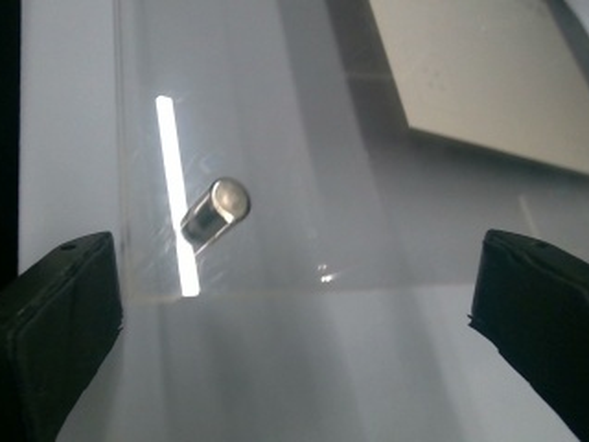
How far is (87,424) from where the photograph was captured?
3.41 inches

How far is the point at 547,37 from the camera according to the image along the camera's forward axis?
11.24 inches

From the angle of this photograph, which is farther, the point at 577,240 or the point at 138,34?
the point at 577,240

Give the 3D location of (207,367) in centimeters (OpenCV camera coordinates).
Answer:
(-2.3, 3.9, 10.4)

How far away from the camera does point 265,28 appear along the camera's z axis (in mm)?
164

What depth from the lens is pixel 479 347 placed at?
150mm

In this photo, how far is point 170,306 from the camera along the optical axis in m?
0.105

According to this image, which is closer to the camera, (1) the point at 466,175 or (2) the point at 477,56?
(1) the point at 466,175

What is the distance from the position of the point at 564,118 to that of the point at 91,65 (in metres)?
0.258

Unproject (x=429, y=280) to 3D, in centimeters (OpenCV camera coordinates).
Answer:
(4.9, 2.2, 15.2)

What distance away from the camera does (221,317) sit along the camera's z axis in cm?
11.1

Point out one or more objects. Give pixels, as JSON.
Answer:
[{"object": "short metal pin", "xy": [214, 210]}]

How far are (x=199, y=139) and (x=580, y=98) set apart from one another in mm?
261

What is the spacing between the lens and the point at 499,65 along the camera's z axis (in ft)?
0.787

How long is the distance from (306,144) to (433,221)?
0.061 meters

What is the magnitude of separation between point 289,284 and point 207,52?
0.090 metres

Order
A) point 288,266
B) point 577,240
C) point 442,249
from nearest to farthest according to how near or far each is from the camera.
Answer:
point 288,266 < point 442,249 < point 577,240

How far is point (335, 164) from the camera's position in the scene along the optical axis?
0.153 m
